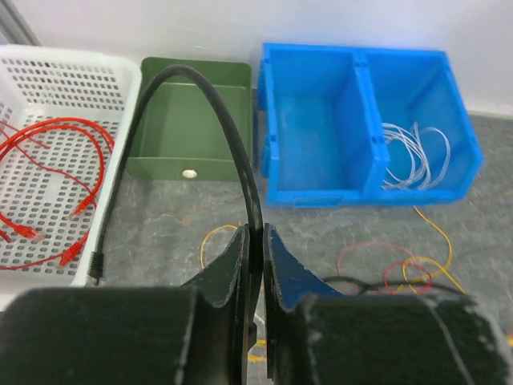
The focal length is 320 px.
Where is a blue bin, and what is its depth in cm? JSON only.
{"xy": [326, 96], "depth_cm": 57.8}
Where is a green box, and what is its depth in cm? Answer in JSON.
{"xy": [179, 135], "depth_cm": 53.0}
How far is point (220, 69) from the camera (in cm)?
54.2
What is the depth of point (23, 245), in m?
0.437
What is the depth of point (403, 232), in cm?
50.4
